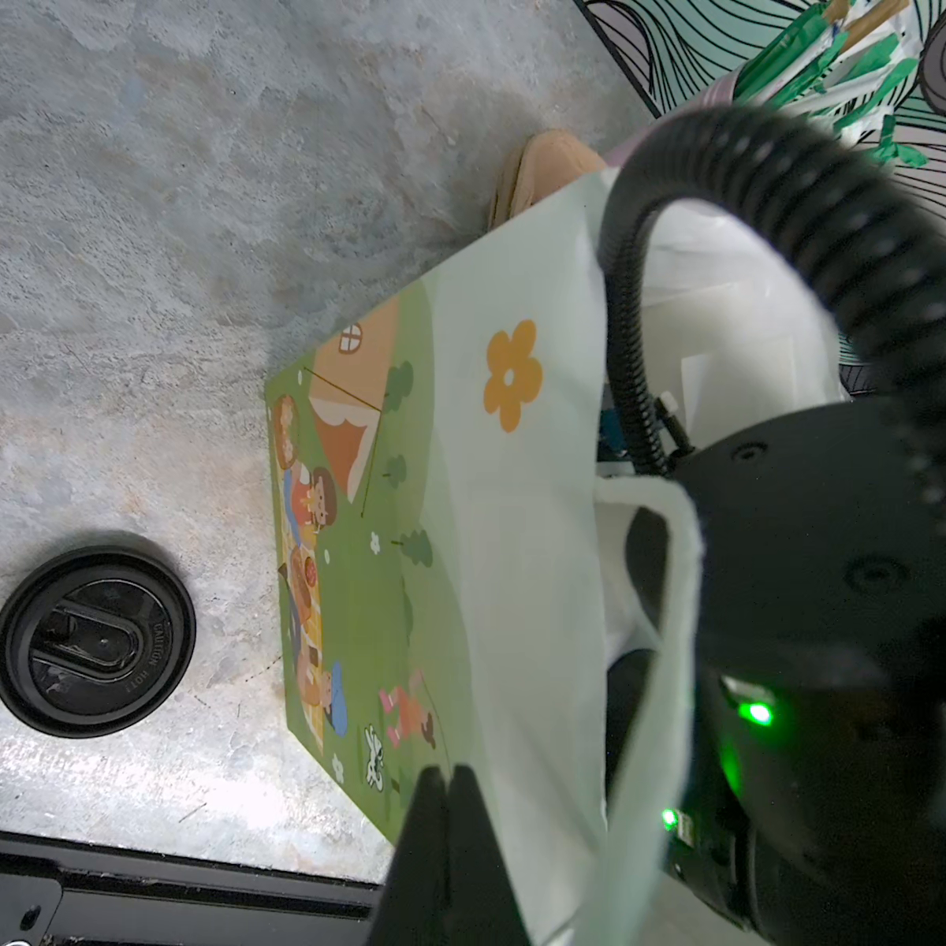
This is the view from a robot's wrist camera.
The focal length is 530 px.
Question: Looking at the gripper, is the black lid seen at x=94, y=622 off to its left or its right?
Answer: Left

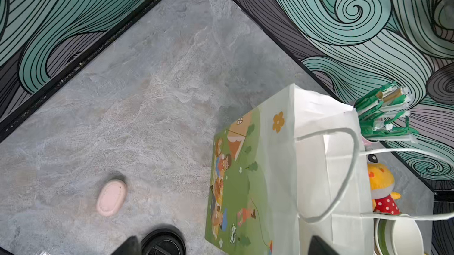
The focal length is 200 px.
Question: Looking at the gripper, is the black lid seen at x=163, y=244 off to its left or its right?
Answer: Left

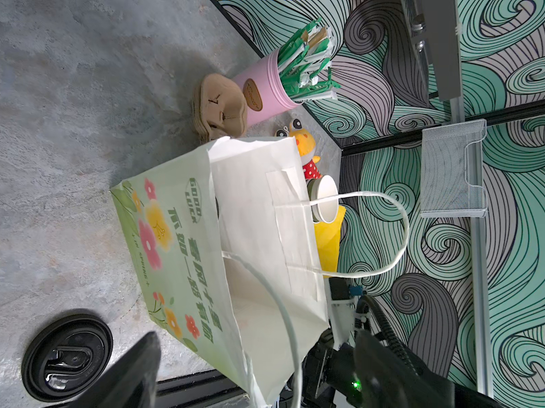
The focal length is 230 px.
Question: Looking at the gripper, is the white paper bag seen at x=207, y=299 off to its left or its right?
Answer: Left

